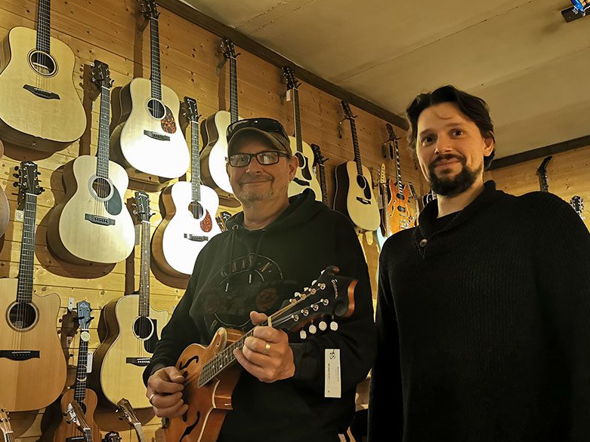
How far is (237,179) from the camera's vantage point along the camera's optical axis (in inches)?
66.4

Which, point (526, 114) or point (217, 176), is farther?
point (526, 114)

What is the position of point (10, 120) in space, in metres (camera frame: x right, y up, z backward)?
(-1.25, 0.44, -2.45)

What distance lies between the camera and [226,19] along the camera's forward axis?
394cm

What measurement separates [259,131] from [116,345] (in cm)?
148

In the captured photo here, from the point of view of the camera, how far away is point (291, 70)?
14.6 ft

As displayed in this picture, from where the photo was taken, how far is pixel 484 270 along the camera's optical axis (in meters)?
1.35

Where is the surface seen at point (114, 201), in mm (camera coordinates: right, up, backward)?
(-903, 100, -2803)

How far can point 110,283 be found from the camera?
286 centimetres

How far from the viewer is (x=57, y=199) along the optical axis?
8.87 ft

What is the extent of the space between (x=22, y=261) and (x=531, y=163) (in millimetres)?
5913

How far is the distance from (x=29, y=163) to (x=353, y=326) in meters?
1.92

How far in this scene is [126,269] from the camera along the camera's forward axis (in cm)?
295

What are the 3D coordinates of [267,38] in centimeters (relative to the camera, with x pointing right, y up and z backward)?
(-21, 137, -423)

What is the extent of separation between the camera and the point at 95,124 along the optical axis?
9.72 feet

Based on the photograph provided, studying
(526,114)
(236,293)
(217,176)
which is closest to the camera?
(236,293)

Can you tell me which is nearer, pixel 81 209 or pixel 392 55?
pixel 81 209

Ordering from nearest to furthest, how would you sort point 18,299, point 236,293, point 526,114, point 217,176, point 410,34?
point 236,293 < point 18,299 < point 217,176 < point 410,34 < point 526,114

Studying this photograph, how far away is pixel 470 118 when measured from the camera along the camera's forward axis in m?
1.59

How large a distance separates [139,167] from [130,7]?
1117 mm

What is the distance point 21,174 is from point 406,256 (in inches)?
73.7

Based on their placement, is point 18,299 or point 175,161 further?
point 175,161

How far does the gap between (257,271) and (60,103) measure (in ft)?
5.51
